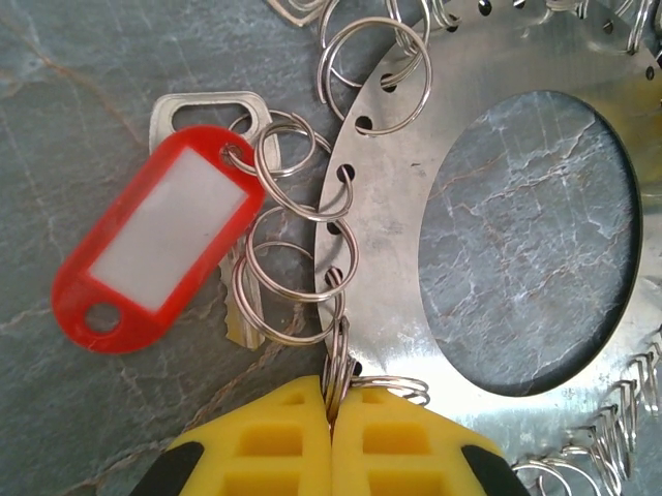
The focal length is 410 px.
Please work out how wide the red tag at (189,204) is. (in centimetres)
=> 2.1 centimetres
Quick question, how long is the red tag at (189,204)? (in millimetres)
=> 49 millimetres
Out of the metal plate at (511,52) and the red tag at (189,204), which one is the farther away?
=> the metal plate
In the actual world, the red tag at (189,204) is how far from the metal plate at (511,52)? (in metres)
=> 0.092 metres
